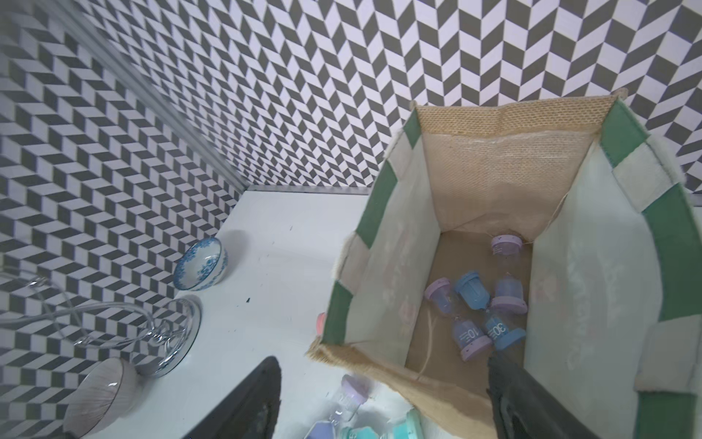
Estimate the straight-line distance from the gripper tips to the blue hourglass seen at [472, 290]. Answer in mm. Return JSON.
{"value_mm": 268}
